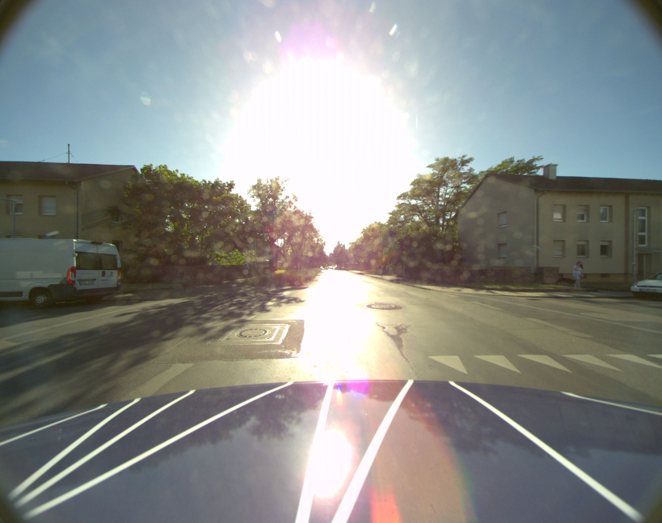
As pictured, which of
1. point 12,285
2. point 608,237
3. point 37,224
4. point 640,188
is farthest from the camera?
point 640,188

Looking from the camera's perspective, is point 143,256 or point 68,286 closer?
point 68,286

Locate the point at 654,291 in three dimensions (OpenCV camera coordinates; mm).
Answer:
(14025, 1183, 10126)

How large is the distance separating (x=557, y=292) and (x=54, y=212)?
32455mm

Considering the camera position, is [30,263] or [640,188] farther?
[640,188]

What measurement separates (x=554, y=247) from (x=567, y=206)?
10.9 ft

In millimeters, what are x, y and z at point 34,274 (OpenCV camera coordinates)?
(-10201, 364, 7963)

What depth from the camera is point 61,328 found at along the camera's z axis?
6115mm

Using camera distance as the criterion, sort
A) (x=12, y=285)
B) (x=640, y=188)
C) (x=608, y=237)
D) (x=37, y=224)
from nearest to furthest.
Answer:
(x=12, y=285) < (x=37, y=224) < (x=608, y=237) < (x=640, y=188)

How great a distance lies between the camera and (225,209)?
2013 cm

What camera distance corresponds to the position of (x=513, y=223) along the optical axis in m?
19.7

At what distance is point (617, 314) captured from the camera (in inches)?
312

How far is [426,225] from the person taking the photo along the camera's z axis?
26.2 meters

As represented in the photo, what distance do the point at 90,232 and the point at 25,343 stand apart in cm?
1650

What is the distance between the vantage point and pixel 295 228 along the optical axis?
1931 cm

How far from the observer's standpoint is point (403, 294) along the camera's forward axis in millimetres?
13250

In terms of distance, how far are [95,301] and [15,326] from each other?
3.68 m

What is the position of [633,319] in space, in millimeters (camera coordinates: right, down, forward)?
(9309, 1704, 7193)

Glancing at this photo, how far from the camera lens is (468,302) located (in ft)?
33.3

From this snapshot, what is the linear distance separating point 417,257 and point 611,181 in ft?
66.8

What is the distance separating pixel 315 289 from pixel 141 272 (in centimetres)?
1104

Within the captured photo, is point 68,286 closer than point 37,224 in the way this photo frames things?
Yes

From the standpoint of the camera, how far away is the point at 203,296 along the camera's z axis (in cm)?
1232
